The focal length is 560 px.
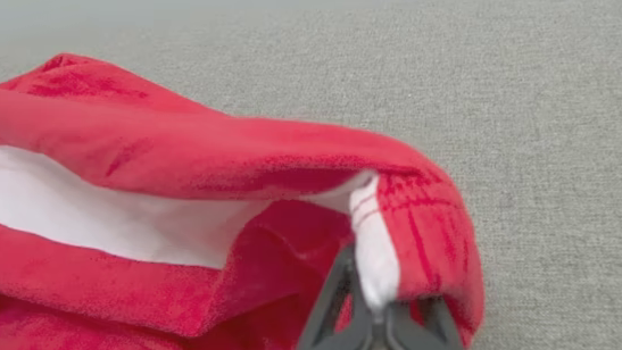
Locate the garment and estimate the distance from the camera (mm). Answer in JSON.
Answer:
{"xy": [100, 300], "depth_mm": 157}

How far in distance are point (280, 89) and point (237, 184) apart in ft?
0.649

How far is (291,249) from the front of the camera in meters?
0.129

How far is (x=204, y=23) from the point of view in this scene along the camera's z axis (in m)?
0.423

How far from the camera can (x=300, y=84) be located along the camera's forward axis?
0.985 feet

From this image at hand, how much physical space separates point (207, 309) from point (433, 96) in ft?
0.536

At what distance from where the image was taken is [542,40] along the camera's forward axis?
11.56 inches

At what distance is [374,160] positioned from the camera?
0.093 meters

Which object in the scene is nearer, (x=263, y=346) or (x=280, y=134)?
(x=280, y=134)

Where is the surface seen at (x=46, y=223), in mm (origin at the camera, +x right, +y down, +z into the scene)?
(-78, 15, 175)

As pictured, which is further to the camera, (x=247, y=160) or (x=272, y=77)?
(x=272, y=77)

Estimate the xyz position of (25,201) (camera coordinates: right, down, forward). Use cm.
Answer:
(-8.7, 0.9, 18.2)

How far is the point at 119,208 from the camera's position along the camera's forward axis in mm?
166

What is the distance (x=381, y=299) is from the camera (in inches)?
3.13

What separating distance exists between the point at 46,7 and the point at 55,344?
77.8cm

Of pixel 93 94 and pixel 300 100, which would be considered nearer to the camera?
pixel 93 94

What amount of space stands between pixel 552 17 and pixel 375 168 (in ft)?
0.898

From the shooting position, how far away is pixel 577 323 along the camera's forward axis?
157 millimetres
